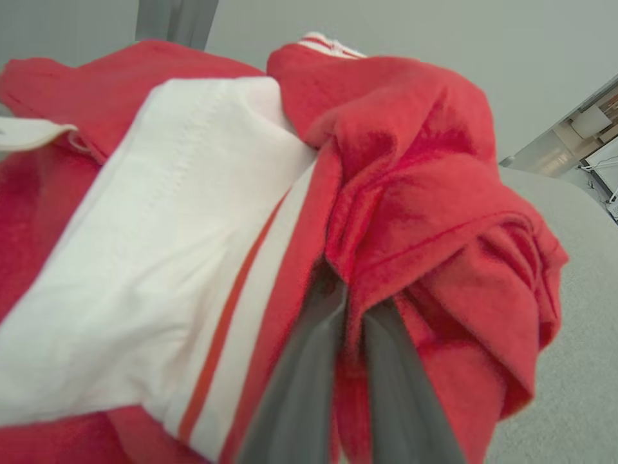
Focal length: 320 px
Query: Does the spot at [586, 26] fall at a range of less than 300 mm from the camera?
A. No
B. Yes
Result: A
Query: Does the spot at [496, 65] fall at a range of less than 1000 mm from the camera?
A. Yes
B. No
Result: A
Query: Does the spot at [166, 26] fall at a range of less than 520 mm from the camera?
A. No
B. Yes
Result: B
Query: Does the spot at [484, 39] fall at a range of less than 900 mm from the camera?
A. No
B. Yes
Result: B
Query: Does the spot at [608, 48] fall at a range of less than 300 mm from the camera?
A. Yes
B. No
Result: B
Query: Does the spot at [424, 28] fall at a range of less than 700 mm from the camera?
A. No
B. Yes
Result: B
